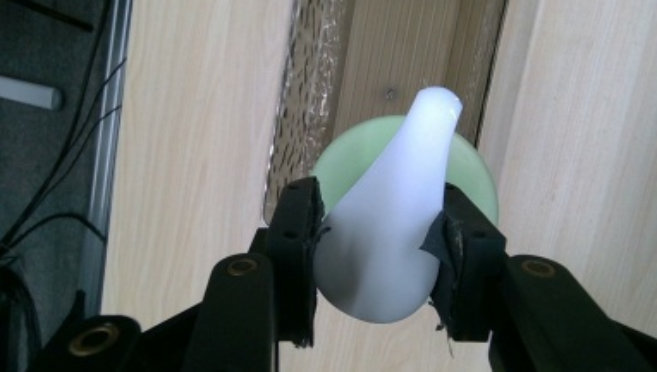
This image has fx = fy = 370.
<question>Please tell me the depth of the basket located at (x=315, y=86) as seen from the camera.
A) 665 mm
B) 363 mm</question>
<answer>B) 363 mm</answer>
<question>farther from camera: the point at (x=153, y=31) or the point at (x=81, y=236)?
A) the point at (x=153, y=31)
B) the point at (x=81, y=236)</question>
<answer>B) the point at (x=81, y=236)</answer>
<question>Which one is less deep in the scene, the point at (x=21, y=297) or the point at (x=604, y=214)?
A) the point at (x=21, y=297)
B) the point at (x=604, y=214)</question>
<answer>B) the point at (x=604, y=214)</answer>
